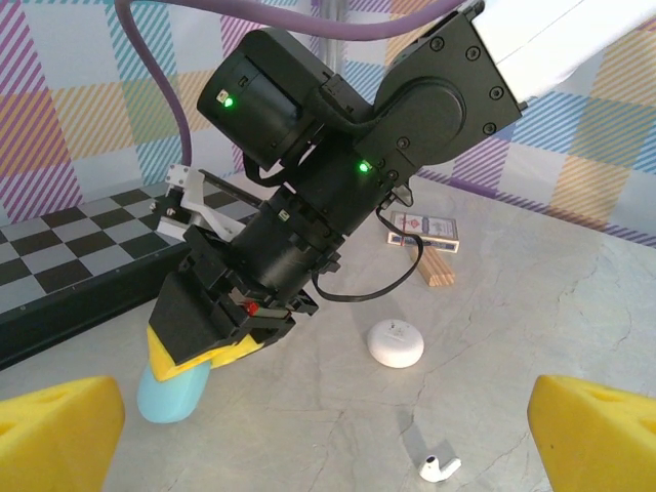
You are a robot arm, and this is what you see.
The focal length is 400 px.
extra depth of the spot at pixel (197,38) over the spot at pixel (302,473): 32.8 cm
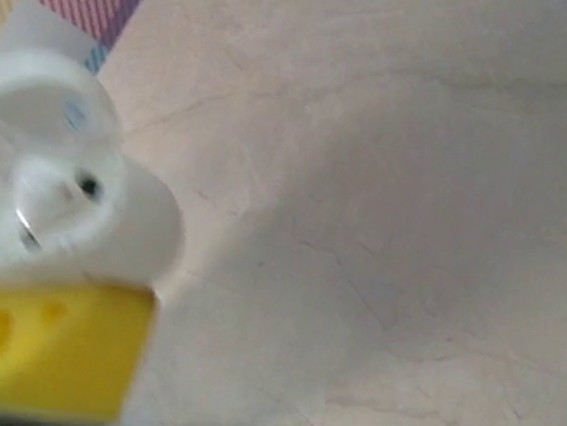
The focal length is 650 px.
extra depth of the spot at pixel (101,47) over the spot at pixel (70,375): 56.0 cm
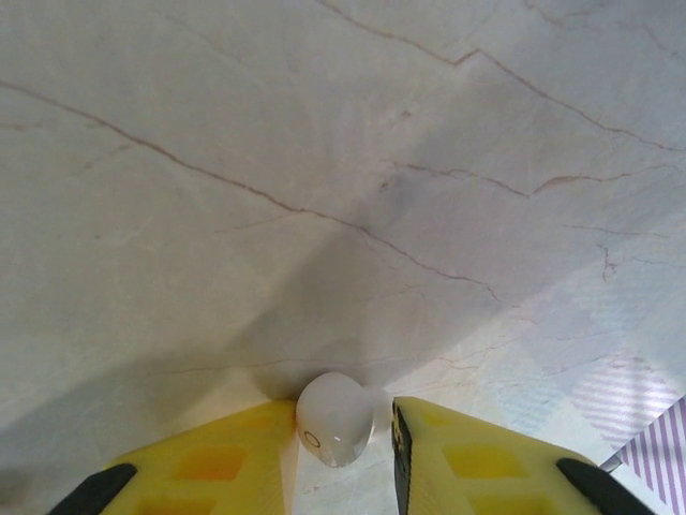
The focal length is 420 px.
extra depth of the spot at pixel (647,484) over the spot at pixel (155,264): 33.7 cm
